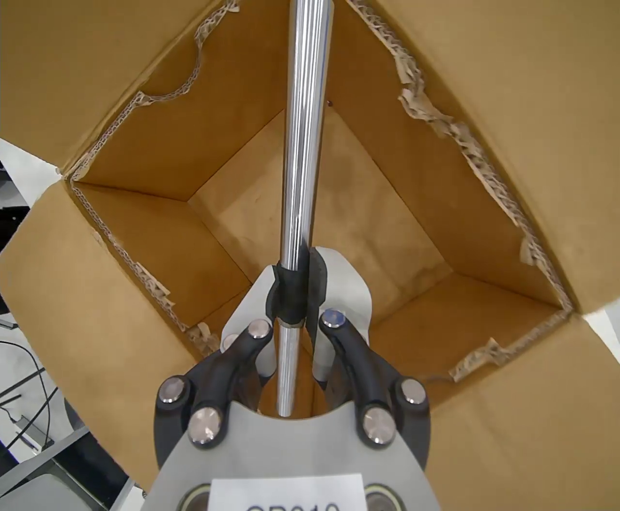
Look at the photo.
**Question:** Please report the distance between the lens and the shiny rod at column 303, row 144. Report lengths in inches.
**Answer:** 3.9 in from the camera.

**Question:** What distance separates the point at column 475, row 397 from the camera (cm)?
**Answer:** That's 15.5 cm.

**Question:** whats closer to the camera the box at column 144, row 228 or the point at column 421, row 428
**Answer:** The point at column 421, row 428 is closer.

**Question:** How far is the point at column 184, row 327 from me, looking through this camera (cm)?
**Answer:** 17.7 cm.

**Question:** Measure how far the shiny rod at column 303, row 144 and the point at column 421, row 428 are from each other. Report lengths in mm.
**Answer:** roughly 107 mm

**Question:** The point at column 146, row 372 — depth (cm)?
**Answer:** Close to 17.2 cm.

